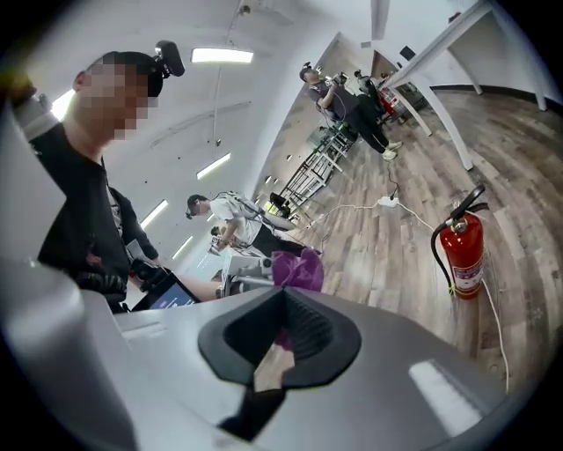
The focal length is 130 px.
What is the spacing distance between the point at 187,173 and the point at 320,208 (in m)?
4.020

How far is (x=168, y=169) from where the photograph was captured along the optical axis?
2665mm

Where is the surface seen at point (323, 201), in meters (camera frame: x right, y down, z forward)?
(0.918, -0.511, 3.047)

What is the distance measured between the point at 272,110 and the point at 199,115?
1989 mm

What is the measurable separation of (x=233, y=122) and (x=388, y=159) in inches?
161.50

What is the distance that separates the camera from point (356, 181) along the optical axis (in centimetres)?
204.3

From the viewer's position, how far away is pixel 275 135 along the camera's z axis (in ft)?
12.005

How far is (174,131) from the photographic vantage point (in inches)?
75.53

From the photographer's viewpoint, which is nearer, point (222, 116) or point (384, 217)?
point (384, 217)

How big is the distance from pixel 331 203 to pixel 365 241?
1.513 metres

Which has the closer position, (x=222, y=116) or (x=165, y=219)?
(x=222, y=116)

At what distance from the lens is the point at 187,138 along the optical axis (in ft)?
8.329

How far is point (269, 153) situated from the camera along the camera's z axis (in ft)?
14.425

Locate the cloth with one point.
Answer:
(298,269)

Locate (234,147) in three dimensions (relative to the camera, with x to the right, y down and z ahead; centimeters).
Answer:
(-178.7, -270.1, 424.2)

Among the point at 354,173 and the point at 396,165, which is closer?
the point at 396,165

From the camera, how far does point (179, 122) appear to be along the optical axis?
6.378 feet

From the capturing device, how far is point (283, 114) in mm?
3074
